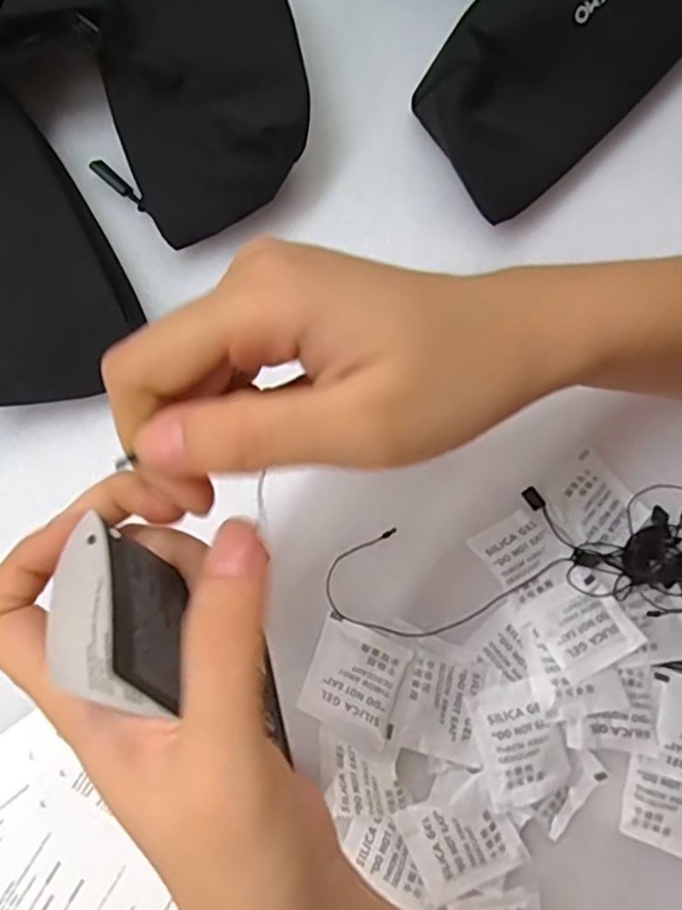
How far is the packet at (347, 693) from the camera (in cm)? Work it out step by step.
Edge pixels: (378, 634), (342, 736)
Actual size ≈ 4.6 cm
Apparent size = sqrt((378 - 342)^2 + (736 - 634)^2) = 108 px
Focal length ≈ 640 px
Depth = focal length * actual size / apparent size = 640 * 4.6 / 108 = 27.3 cm
